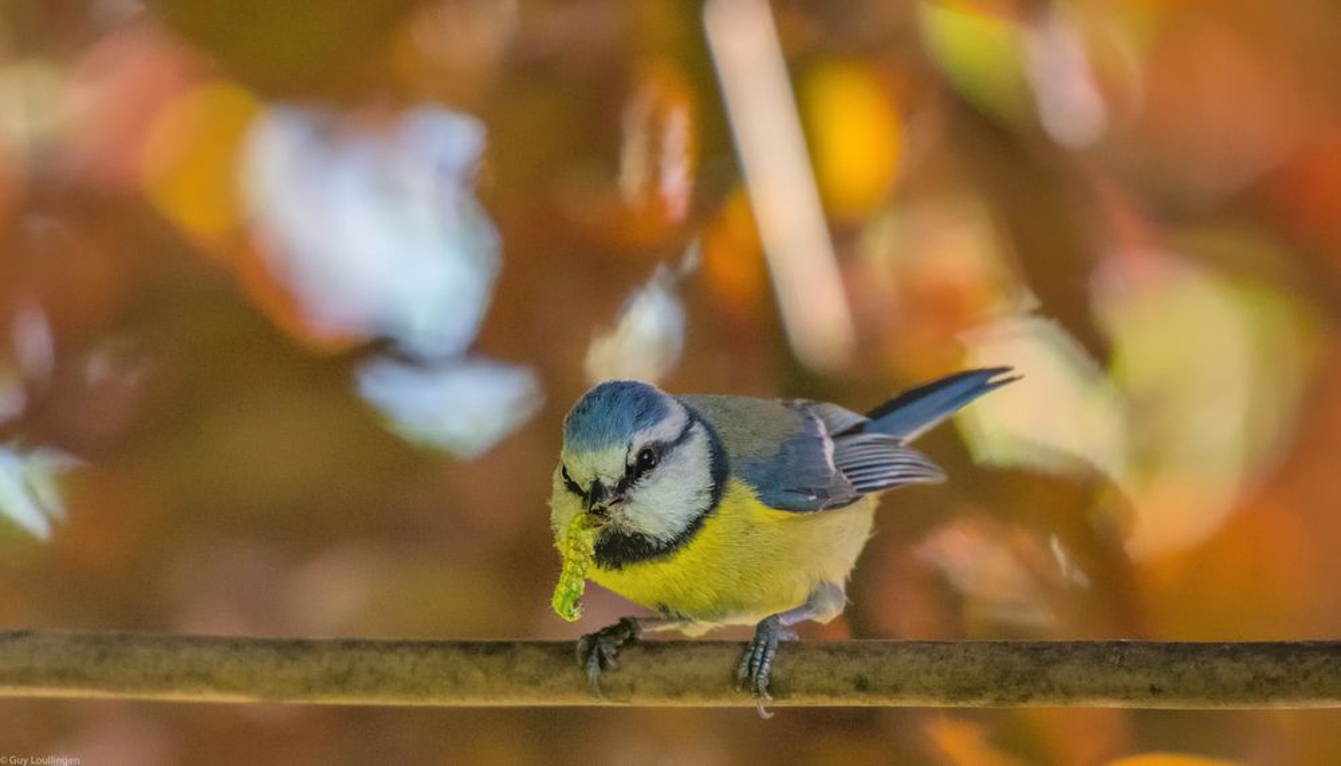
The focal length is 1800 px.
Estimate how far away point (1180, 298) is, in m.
0.31
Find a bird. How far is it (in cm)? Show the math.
Pixel: (735, 505)
Edge pixels: (562, 549), (1013, 380)
Span in the image = √((1013 - 562)² + (549 - 380)²) = 482 px
Real span ≈ 9.8 cm
Distance = focal length × real span / span in the image = 1800 × 9.8 / 482 = 36.6 cm
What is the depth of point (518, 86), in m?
0.34
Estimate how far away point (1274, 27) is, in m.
0.30
